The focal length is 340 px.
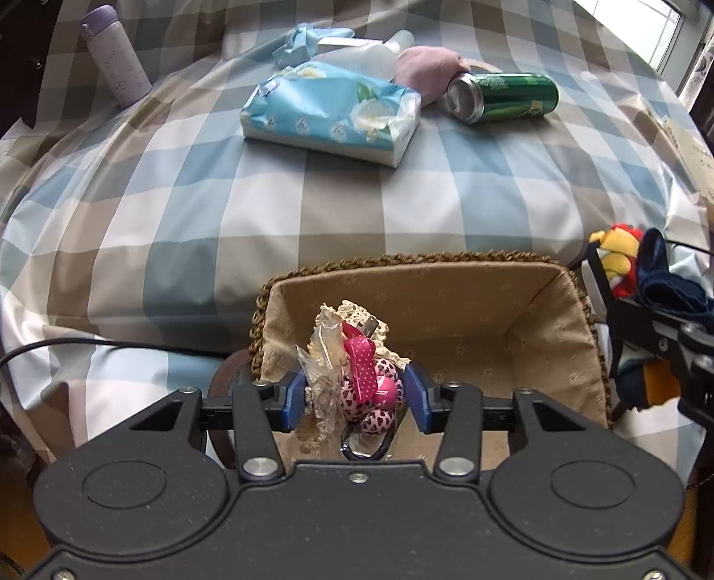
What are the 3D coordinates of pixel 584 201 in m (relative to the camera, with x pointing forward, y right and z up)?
(0.259, 0.217, 0.086)

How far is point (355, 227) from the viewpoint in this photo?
0.786 ft

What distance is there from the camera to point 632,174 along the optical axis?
11.29 inches

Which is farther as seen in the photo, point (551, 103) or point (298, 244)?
point (551, 103)

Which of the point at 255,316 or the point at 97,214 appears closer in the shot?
the point at 255,316

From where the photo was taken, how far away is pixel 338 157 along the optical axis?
0.27m

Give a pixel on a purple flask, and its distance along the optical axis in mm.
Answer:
(117, 61), 302 mm

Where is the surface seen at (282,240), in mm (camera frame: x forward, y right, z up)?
(235, -55, 36)

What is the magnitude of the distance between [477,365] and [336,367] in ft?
0.61

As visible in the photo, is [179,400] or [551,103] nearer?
[179,400]

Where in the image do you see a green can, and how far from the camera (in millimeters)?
[504,97], 271 millimeters

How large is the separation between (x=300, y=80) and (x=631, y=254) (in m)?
0.28

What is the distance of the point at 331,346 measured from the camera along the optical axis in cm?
13.8

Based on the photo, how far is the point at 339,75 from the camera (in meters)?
0.23

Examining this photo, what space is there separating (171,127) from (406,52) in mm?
275

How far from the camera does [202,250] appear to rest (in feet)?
0.76

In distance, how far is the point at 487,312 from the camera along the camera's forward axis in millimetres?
258

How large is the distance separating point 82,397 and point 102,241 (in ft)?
0.48

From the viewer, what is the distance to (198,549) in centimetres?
3.5
